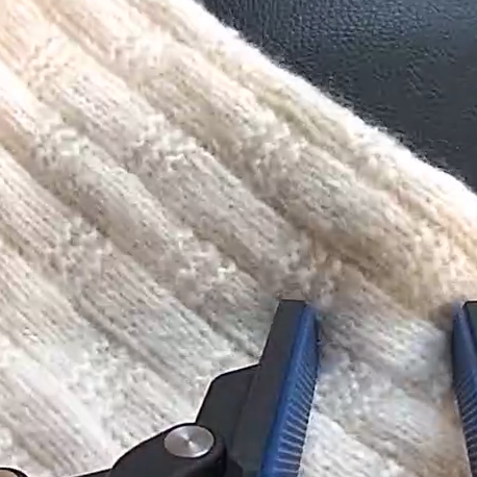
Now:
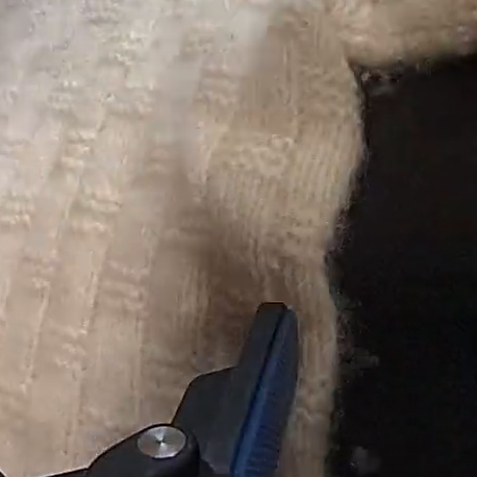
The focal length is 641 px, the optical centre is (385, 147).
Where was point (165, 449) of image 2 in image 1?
on the gripper
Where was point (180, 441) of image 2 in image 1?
on the gripper
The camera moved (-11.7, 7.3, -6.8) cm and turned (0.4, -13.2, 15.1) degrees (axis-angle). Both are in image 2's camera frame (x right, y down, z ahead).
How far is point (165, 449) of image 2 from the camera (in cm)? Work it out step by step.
In image 1: it moves with the camera, so can't triangulate
Depth by eye ≈ 7.3 cm
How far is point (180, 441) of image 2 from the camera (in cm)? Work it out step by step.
In image 1: it moves with the camera, so can't triangulate
Depth by eye ≈ 7.4 cm
